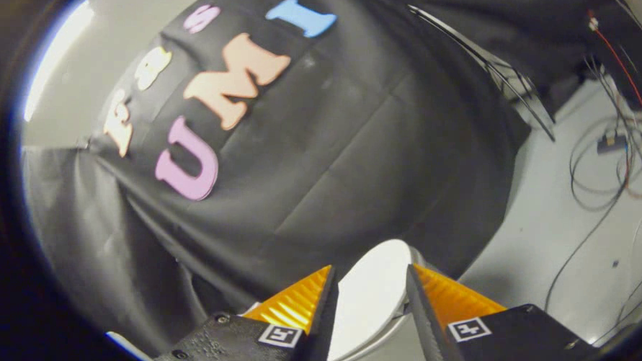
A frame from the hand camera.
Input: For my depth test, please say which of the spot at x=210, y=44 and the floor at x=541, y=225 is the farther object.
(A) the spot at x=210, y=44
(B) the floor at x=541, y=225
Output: A
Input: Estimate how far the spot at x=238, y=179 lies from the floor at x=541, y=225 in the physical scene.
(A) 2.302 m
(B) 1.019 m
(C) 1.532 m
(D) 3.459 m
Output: B
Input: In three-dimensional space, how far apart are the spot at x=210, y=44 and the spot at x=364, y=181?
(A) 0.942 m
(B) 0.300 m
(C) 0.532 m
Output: A
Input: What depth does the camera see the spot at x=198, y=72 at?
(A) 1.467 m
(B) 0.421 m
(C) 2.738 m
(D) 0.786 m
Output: D
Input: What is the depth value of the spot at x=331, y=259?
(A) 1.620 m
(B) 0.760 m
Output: B
